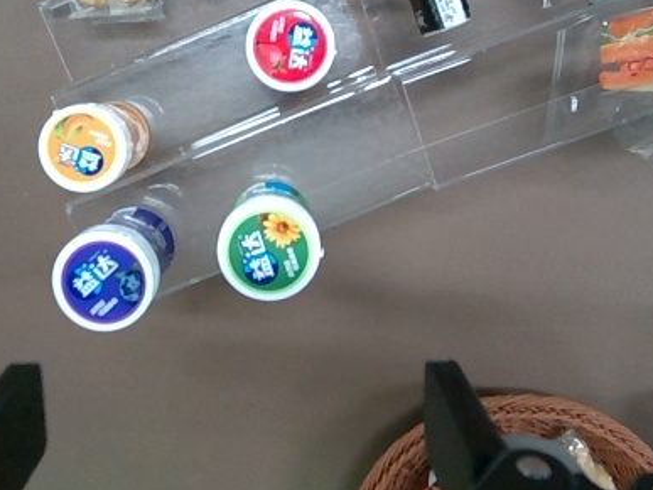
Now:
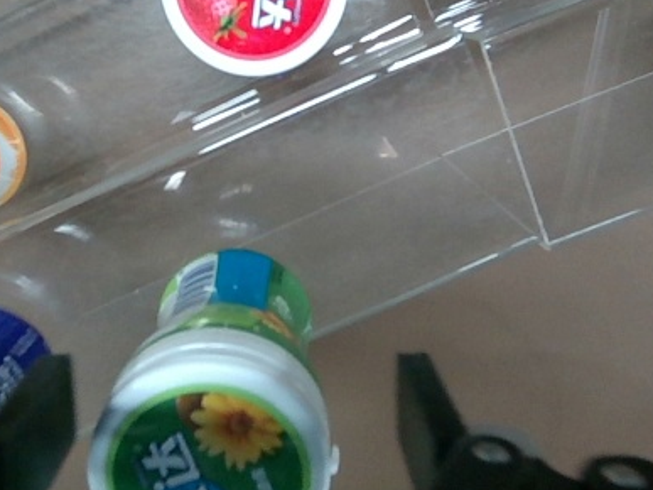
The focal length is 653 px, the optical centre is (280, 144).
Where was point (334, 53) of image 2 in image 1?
[329, 89]
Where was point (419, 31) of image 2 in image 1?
[375, 74]
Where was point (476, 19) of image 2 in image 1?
[417, 71]
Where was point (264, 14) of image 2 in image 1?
[294, 62]
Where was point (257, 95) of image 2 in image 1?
[279, 114]
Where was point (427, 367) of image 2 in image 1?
on the gripper
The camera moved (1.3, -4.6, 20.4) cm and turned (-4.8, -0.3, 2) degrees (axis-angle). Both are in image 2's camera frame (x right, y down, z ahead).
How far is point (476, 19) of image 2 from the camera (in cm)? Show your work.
Match in image 1: (417, 71)
Lens distortion: small
Corrected for the turn = (417, 71) rotated by (4.8, 0.3, -2) degrees = (419, 10)
Disparity in x = 419 − 476 = -57 px
Pixels from centre = 419 − 280 = 139 px
Depth = (focal length × move right − pixels from centre × move ahead) / disparity = (653 × 1.3 − 139 × 20.4) / (-57) = (848.9 − 2835.6) / (-57) = -1986.7 / (-57) = 34.9 cm
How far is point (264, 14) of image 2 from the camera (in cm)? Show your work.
Match in image 1: (294, 62)
Lens distortion: small
Corrected for the turn = (294, 62) rotated by (4.8, 0.3, -2) degrees = (294, 5)
Disparity in x = 294 − 264 = 30 px
Pixels from centre = 294 − 280 = 14 px
Depth = (focal length × move right − pixels from centre × move ahead) / disparity = (653 × 1.3 − 14 × 20.4) / 30 = (848.9 − 285.6) / 30 = 563.3 / 30 = 18.8 cm
